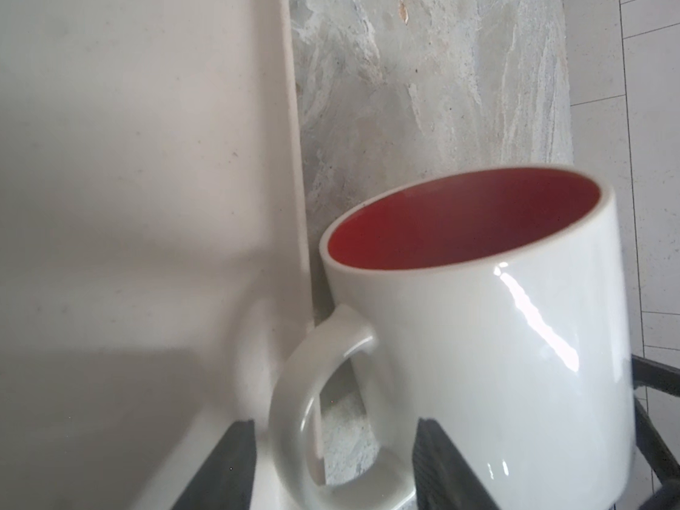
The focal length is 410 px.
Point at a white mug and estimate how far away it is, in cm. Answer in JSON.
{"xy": [474, 324], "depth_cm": 10.5}
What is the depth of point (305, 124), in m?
0.136
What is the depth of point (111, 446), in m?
0.087
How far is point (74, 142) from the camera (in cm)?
8.4
